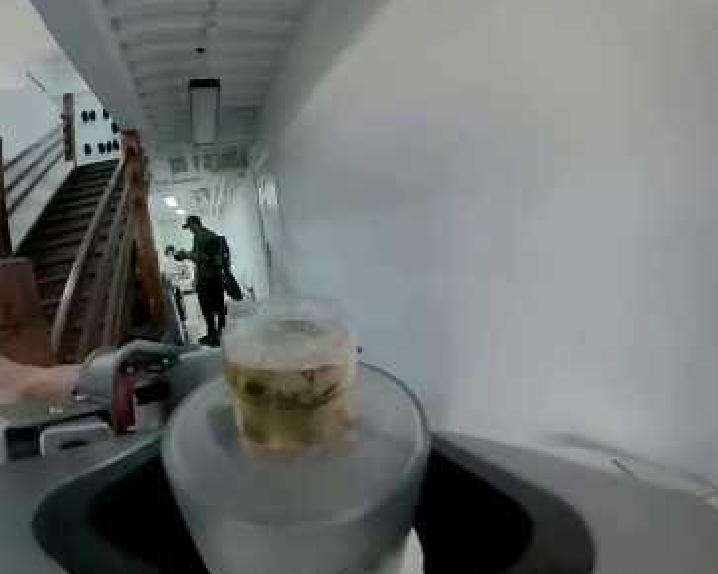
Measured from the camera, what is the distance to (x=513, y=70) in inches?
24.19

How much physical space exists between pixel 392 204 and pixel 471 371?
689 mm

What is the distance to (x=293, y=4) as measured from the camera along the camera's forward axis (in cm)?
136.2

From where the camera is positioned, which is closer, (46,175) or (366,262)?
(366,262)

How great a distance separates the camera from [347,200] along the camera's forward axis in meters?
1.538

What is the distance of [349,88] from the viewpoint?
1.271 metres

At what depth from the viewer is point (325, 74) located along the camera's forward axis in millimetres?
1442

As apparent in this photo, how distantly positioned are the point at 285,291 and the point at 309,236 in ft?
4.039

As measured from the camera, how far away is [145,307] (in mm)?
2305

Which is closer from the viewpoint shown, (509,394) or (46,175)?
(509,394)

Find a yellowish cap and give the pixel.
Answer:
[285,369]

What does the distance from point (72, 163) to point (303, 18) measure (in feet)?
15.996

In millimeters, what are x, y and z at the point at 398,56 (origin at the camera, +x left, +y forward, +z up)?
(-173, 936, 828)

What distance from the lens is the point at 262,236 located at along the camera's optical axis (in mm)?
3943

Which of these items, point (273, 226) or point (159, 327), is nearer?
point (159, 327)

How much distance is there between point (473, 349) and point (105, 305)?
1703 millimetres

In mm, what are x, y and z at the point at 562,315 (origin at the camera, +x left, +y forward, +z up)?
(-482, 662, -68)

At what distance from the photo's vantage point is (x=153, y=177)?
159.19 inches
